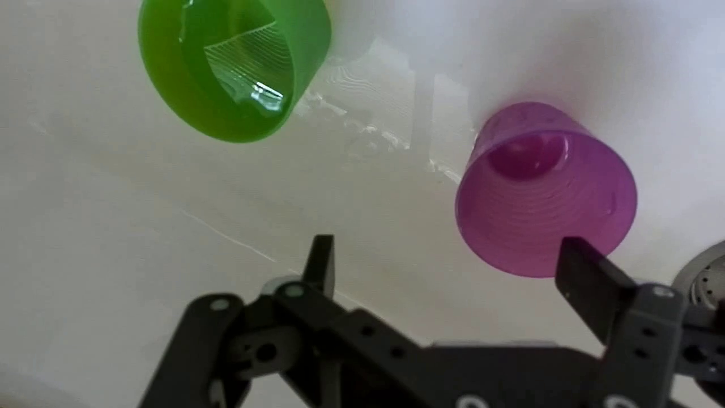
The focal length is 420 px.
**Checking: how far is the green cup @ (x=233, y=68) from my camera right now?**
Roughly 237 mm

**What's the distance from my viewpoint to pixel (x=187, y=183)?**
Roughly 339 mm

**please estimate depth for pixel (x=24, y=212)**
Roughly 374 mm

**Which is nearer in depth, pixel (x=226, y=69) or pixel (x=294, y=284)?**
Pixel (x=294, y=284)

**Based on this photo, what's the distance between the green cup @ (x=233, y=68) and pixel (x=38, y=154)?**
Roughly 231 mm

